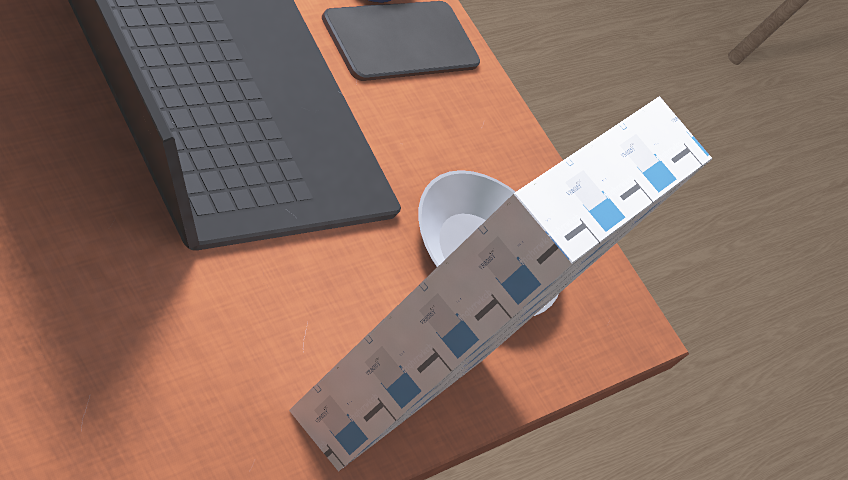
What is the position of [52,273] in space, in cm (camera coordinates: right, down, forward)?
(-25.7, 2.3, 132.9)

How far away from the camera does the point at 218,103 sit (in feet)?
4.89

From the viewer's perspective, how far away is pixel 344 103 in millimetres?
1569

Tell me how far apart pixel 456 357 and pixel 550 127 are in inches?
72.84

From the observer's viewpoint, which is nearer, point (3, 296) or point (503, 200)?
point (3, 296)

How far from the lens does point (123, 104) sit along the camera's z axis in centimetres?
141.4

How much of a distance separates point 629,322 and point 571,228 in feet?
1.48

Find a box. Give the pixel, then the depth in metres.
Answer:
[500, 279], 1.218 metres

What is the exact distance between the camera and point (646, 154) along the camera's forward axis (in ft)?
4.20

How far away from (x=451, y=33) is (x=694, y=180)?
5.192ft

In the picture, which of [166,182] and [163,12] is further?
[163,12]

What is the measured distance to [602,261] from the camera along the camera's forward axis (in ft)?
5.44

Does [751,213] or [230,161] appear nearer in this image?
[230,161]

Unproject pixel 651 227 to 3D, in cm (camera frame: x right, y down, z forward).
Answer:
(36.5, -2.0, 309.1)

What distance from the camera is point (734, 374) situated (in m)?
3.00

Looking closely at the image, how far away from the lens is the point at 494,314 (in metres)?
1.23

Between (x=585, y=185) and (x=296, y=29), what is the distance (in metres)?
0.44

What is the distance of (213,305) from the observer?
1.39m
